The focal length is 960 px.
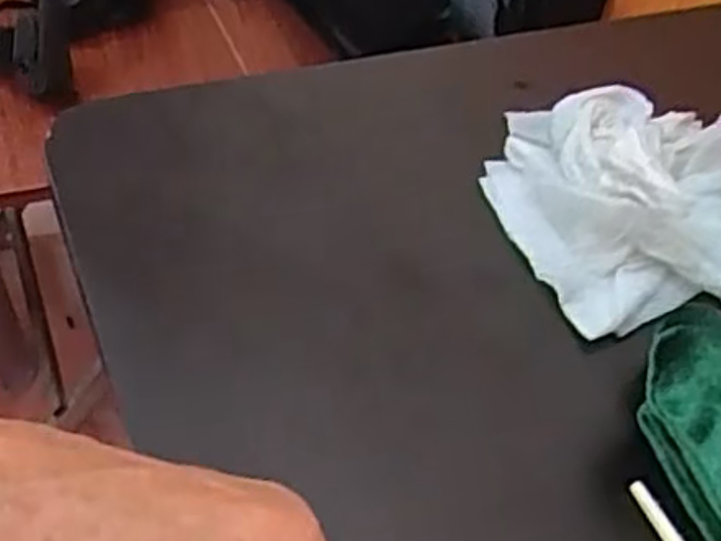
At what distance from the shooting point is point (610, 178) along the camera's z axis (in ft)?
1.169

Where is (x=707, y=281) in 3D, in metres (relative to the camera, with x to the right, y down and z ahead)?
(0.123, 0.004, 0.357)

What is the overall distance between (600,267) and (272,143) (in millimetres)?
137

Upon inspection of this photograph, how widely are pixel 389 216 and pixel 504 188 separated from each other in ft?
0.161

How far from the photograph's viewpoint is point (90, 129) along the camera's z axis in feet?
1.259

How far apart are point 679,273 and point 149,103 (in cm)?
21.8

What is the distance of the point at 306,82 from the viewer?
41.8cm

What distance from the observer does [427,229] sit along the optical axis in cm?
36.9

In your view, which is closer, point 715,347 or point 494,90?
point 715,347

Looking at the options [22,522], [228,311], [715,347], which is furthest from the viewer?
[228,311]

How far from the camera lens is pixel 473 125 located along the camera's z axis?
0.411 metres

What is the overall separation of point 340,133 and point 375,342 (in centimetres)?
11.0

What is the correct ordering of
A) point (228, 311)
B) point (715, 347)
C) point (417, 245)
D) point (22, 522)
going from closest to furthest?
point (22, 522)
point (715, 347)
point (228, 311)
point (417, 245)

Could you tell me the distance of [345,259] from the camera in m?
0.347

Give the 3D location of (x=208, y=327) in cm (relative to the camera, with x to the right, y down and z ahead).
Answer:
(-5.2, 2.0, 32.4)

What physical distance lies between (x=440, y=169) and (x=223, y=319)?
4.71 inches

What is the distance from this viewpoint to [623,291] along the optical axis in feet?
1.164

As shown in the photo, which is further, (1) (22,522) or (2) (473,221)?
(2) (473,221)

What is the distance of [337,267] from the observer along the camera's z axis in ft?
1.125

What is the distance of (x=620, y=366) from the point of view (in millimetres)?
339

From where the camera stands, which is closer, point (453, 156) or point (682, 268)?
point (682, 268)

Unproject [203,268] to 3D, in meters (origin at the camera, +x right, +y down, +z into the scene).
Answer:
(-0.056, -0.001, 0.337)

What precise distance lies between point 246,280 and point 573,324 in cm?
11.6
